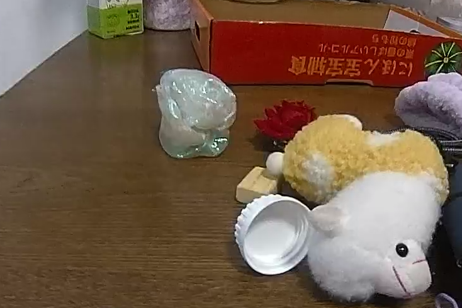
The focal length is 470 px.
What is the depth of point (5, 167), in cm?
30.9
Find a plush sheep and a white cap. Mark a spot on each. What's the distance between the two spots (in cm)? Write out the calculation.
Plush sheep: at (372, 208), depth ≈ 22.1 cm
White cap: at (274, 234), depth ≈ 23.4 cm
Offset in the image plane ≈ 4.9 cm
Depth offset = 23.4 - 22.1 = 1.3 cm
Total distance = √(offset in the image plane² + depth offset²) = √(4.9² + 1.3²) = 5.1 cm
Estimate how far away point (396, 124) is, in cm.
44.0
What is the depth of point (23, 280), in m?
0.216
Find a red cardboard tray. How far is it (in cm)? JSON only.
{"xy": [321, 50], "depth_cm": 48.9}
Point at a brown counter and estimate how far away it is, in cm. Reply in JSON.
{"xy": [32, 220], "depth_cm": 25.9}
